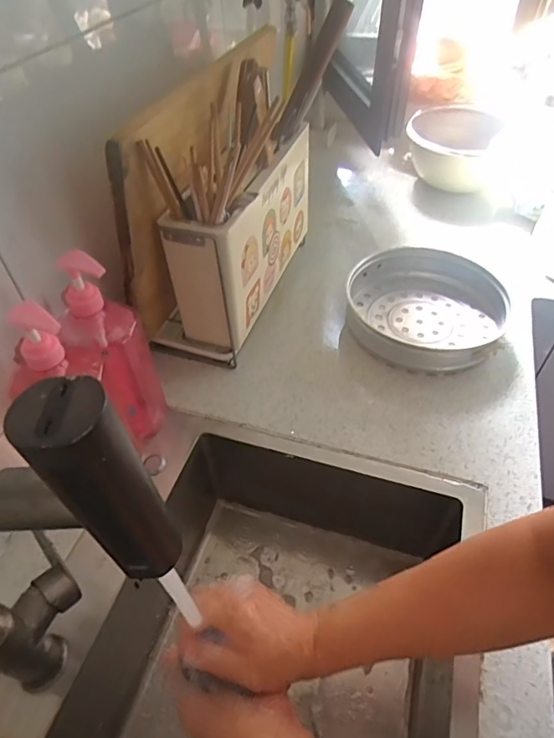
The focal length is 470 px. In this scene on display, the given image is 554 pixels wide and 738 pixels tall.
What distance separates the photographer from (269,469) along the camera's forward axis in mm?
676

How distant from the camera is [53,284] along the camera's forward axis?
0.546 metres

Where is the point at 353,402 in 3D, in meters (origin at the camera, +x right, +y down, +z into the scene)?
(0.112, 0.048, 0.688)

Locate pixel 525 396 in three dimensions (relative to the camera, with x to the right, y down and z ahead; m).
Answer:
(0.361, 0.040, 0.687)

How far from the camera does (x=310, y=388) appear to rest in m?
0.707

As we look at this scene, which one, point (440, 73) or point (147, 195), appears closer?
point (147, 195)

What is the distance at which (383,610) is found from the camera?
378 millimetres

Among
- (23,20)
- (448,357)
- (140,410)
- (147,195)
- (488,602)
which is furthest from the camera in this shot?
(23,20)

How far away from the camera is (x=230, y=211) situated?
58.0 centimetres

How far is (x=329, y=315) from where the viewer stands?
2.730 ft

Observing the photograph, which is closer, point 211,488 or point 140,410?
point 140,410

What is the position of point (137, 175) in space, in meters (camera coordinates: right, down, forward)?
(-0.150, -0.208, 0.506)

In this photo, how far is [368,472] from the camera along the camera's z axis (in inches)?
23.93

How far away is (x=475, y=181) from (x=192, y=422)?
0.857 m

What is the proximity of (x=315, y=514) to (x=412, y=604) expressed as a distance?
0.366m

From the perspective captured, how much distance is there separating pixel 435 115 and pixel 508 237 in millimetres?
405

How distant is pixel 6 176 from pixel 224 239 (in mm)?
229

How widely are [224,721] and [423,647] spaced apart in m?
0.160

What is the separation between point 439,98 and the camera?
1174mm

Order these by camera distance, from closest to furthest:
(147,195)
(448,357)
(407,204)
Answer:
1. (147,195)
2. (448,357)
3. (407,204)

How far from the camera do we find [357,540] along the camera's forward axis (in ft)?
2.416

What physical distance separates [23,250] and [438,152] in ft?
2.813

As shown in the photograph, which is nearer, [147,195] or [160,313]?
[147,195]
